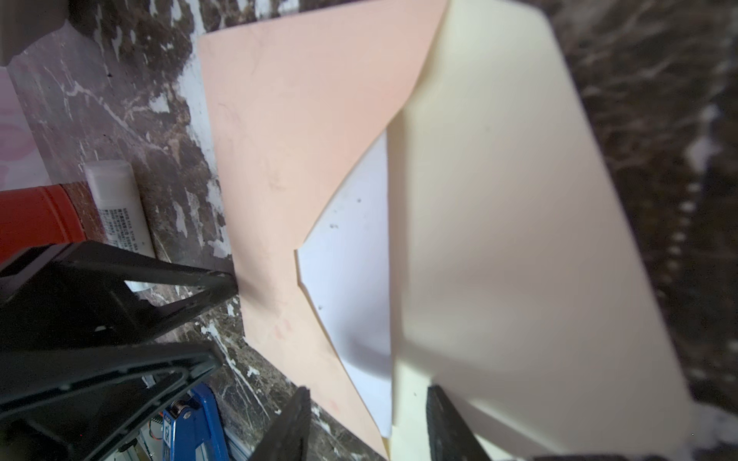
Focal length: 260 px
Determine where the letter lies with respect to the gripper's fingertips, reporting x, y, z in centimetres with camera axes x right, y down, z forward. (-0.5, -4.0, 0.5)
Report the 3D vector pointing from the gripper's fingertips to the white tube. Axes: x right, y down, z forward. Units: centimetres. (-17.9, -6.9, 9.4)
